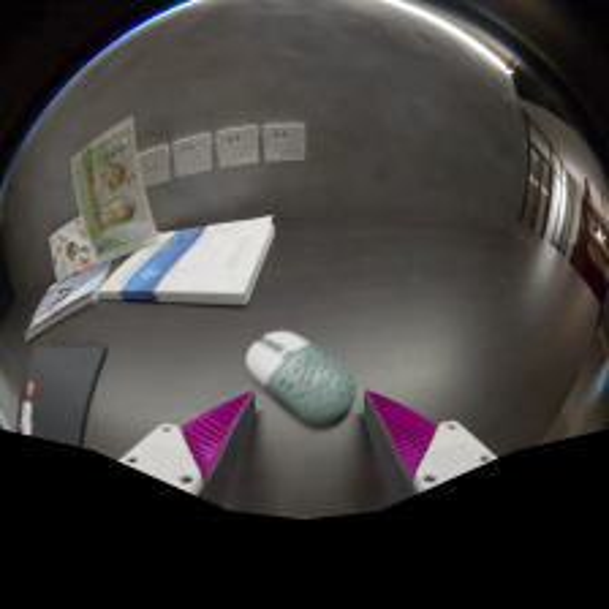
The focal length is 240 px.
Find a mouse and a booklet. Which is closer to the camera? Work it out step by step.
Mouse: pixel (319, 390), depth: about 18.4 cm
Booklet: pixel (216, 262), depth: about 34.5 cm
Compare the depths: 18.4 < 34.5
Closer to the camera: mouse
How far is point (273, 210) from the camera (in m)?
0.521
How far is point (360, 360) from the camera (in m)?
0.238
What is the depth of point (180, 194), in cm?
44.6
